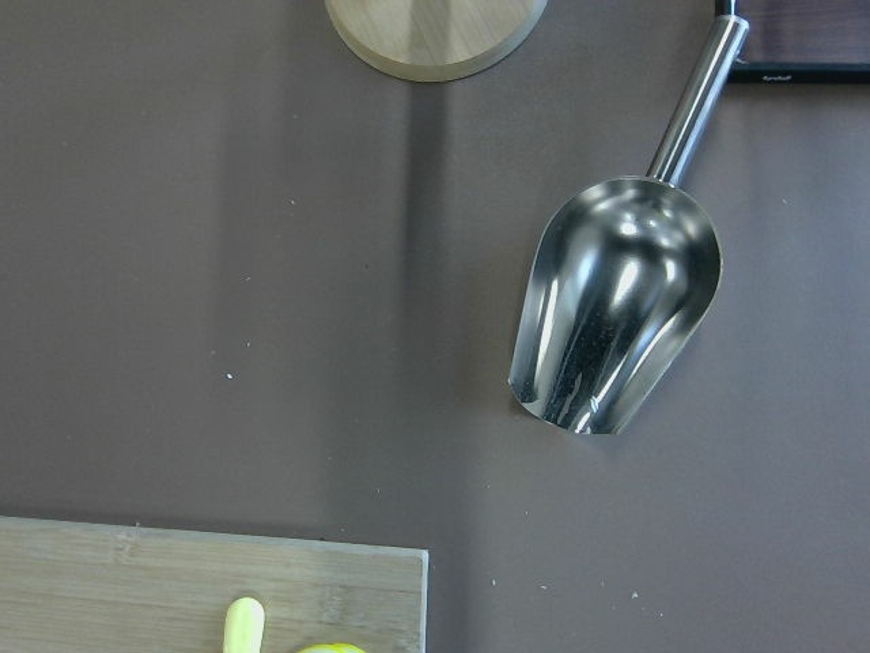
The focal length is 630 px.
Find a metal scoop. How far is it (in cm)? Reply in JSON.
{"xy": [623, 282], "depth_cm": 35.7}
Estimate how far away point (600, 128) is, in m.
0.393
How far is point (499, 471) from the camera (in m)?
0.379
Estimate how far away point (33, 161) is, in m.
0.434
